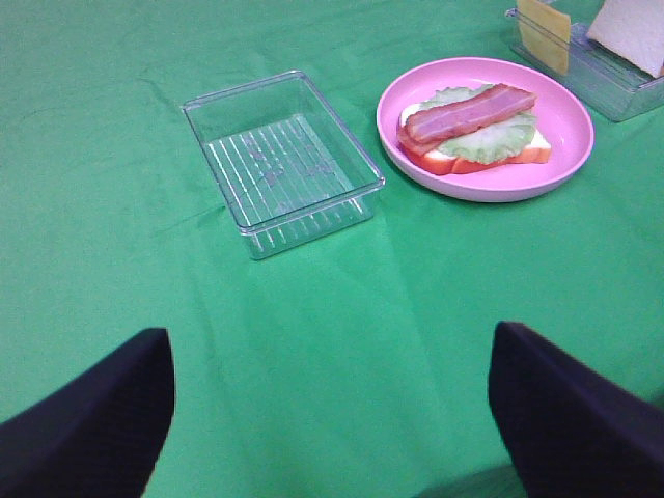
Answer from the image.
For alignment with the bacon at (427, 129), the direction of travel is right.
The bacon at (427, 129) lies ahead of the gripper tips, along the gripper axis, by 16 in.
